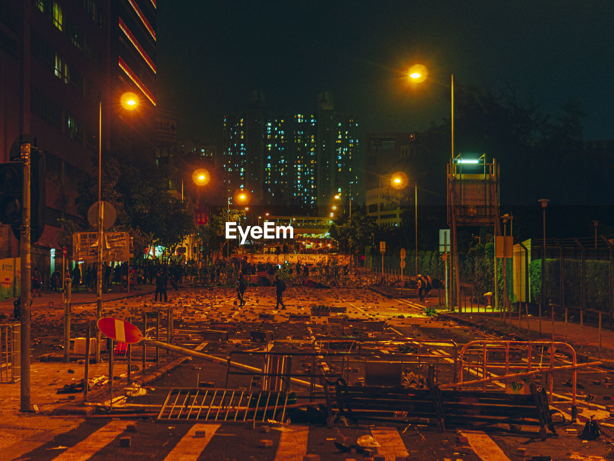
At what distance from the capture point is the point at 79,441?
774 centimetres

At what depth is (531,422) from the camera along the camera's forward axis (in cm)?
856

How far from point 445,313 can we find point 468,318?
243cm

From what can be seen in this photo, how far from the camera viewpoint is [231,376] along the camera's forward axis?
1247 centimetres

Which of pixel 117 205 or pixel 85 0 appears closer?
pixel 117 205

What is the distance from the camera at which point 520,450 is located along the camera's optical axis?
24.5 feet

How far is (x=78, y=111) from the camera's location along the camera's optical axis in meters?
57.0

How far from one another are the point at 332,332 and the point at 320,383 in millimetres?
10019

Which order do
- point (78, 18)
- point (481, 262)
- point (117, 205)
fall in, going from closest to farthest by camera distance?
point (481, 262) < point (117, 205) < point (78, 18)

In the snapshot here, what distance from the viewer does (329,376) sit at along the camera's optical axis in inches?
390

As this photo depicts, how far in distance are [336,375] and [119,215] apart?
40.8 m

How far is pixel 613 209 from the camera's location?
58.1 meters

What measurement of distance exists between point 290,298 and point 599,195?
34626 millimetres

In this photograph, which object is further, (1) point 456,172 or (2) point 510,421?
(1) point 456,172

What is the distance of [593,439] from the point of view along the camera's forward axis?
26.2 feet

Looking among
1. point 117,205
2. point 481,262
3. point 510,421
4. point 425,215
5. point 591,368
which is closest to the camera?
point 510,421

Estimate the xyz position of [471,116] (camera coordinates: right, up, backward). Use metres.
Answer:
(16.31, 11.28, -65.17)

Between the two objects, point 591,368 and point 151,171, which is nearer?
point 591,368

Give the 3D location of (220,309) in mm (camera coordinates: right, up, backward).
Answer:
(-3994, -3646, -30535)

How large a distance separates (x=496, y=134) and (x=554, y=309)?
38.8 m

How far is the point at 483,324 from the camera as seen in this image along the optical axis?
23712 millimetres

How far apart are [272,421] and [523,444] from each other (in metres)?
3.14

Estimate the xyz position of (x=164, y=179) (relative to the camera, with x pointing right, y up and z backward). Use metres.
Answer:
(-11.48, 4.10, -53.44)
